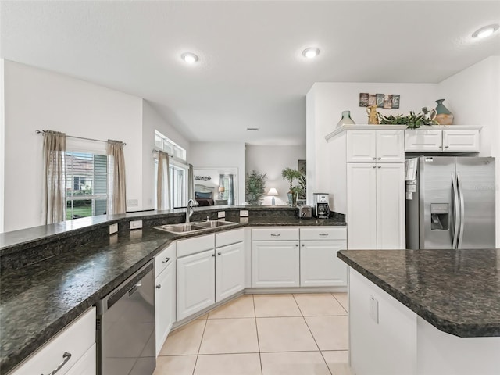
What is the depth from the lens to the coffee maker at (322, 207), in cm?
304.9
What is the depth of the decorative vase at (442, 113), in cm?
286.9
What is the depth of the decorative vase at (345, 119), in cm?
290.2
